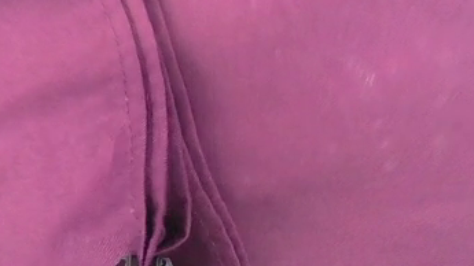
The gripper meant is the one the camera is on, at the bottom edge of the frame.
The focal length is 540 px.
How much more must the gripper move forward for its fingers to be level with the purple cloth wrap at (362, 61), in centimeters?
approx. 4.7 centimeters
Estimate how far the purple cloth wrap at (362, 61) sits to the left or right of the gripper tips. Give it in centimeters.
right by 6.2 centimeters
